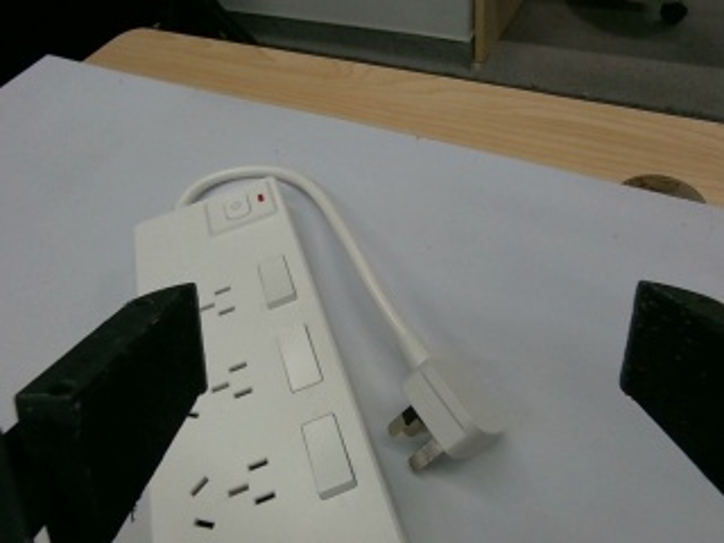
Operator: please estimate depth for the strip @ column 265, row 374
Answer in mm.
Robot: Around 208 millimetres
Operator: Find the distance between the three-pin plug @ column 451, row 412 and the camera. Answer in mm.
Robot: Around 175 millimetres
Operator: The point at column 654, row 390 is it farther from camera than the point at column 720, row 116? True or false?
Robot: False
